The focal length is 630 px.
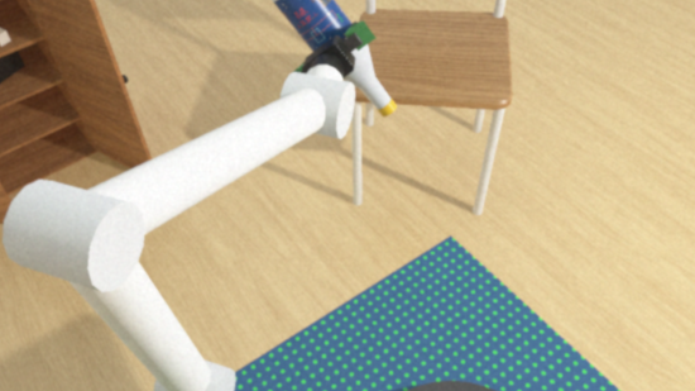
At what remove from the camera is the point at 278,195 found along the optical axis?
209.0 centimetres

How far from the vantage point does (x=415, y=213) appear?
2.03 metres

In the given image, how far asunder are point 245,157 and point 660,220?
171.6 cm

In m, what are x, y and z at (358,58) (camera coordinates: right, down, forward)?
(0.016, -0.215, 1.006)

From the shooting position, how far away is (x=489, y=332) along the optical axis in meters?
0.98

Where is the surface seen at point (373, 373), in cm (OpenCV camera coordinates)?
(3.8, 26.6, 93.7)

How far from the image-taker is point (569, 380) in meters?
0.93

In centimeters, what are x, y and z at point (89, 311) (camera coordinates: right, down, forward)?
(-76.0, 34.2, 180.0)

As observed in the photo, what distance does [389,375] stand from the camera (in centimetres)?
93.6

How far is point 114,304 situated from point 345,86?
0.40 meters

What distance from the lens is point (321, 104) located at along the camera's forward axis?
777mm

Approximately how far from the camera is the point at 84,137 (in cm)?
228.8

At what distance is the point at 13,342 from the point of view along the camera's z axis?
1736mm

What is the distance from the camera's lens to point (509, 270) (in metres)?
1.88
